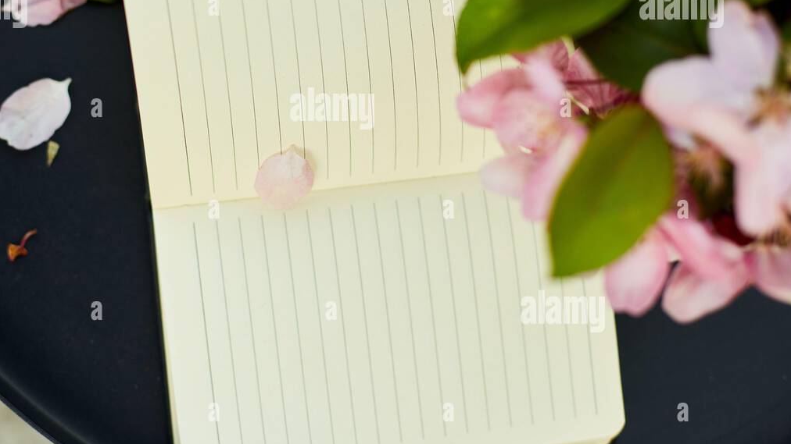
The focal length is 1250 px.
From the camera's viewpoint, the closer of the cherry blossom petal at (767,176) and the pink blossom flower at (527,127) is the cherry blossom petal.
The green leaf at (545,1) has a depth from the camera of 29.0 cm.
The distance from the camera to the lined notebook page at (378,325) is 45.6 cm.
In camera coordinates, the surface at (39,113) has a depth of 48.8 cm.
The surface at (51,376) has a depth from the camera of 49.0 cm.
